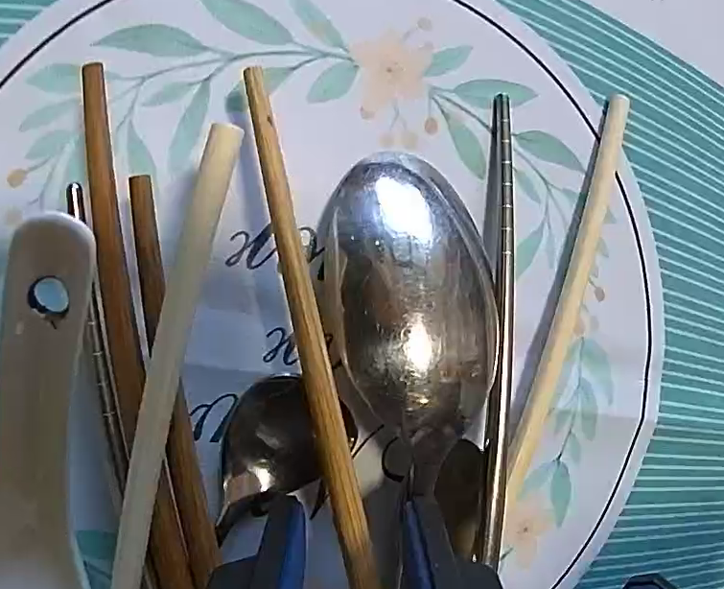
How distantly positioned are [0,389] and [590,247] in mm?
139

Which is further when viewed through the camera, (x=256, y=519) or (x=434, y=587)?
(x=256, y=519)

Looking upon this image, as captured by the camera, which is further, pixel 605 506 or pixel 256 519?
pixel 605 506

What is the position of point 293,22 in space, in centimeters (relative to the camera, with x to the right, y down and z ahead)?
(-1.5, -6.3, 12.4)

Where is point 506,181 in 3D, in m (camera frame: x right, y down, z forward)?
(0.035, -0.028, 0.140)

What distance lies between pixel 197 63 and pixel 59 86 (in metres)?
0.030

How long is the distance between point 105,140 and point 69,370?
0.052 m

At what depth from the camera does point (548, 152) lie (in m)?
0.147

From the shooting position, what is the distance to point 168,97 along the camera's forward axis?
0.116 m

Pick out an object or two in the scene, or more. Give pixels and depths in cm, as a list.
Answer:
- small metal spoon (267, 437): 11.4 cm
- large metal spoon (406, 294): 12.4 cm
- patterned tablecloth (712, 255): 17.2 cm
- bamboo chopstick (310, 332): 11.2 cm
- white ceramic spoon (22, 447): 8.6 cm

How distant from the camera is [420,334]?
0.124 meters

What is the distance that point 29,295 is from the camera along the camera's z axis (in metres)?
0.077

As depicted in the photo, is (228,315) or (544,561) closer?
(228,315)

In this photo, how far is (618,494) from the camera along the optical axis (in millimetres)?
159

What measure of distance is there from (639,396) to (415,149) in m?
0.097

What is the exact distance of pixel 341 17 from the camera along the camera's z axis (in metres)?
0.128

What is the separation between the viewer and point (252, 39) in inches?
4.79

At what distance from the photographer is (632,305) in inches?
6.21
